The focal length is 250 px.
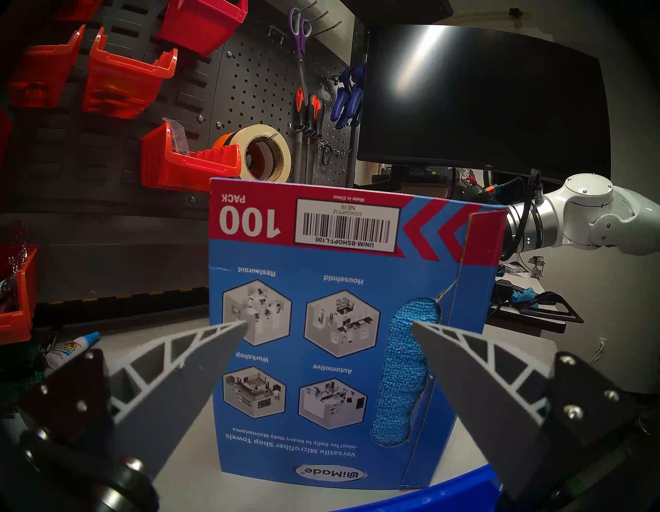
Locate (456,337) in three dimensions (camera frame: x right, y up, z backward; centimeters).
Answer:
(4.4, -2.8, -8.3)

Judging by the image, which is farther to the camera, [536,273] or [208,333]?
[536,273]

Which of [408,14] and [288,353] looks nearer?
[288,353]

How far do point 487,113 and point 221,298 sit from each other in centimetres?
64.0

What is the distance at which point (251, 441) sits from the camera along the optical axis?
17.4cm

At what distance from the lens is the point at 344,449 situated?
0.17 meters

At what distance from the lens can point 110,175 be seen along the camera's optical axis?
33.3 cm

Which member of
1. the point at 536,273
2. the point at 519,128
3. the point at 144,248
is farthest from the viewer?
the point at 536,273

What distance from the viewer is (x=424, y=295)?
14.9 centimetres

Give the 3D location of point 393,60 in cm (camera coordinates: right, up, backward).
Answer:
(15.6, 47.4, -54.4)

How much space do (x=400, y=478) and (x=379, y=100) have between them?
27.06 inches

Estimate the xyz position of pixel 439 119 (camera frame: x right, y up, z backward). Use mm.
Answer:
(250, 312, -531)

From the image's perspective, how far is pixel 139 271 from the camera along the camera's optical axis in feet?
1.23

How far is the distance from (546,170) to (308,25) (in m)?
0.61

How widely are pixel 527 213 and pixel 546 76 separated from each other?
1.453ft

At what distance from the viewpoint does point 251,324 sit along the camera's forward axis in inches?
6.18

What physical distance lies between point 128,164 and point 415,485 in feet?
1.81

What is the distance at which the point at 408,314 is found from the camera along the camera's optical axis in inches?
5.95

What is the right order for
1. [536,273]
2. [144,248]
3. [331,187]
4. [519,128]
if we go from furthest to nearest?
[536,273], [519,128], [144,248], [331,187]

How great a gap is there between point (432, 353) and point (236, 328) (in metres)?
0.08

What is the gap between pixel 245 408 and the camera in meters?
0.17

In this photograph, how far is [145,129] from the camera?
0.36 metres

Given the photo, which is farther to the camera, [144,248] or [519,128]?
[519,128]
